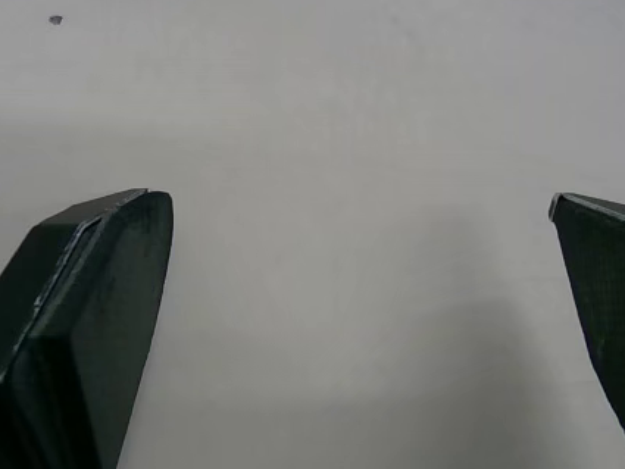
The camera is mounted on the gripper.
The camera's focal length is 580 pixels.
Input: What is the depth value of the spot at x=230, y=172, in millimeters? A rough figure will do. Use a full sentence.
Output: The camera is separated from the spot at x=230, y=172 by 124 mm.
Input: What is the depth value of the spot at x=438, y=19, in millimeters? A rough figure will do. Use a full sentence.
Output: The camera is separated from the spot at x=438, y=19 by 178 mm.
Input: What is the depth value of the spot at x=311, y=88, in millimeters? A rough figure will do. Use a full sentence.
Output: The camera is separated from the spot at x=311, y=88 by 146 mm.
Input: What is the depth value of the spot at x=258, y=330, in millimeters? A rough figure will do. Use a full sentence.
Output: The camera is separated from the spot at x=258, y=330 by 103 mm.
